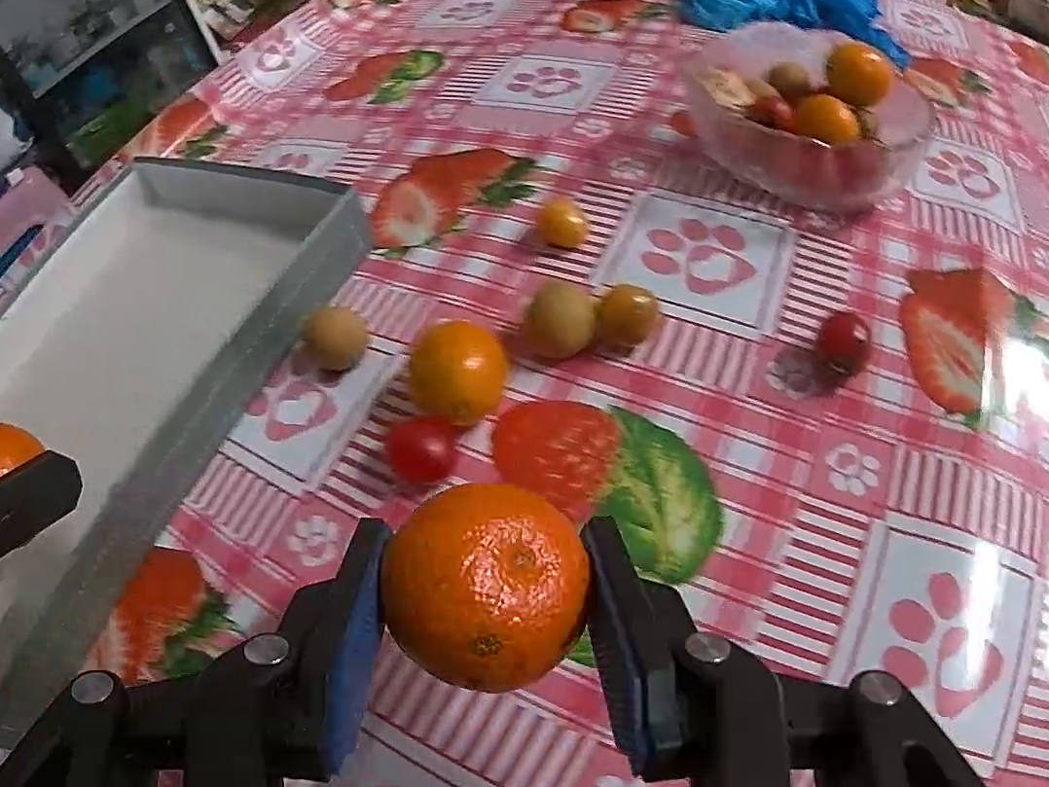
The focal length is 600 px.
If the kiwi were pushed sideways toward the image's nearest edge, would it go right or left?
Options: left | right
left

Which way should the gripper drift, right or left, to bump into the tray located at 305,275?
Options: right | left
left

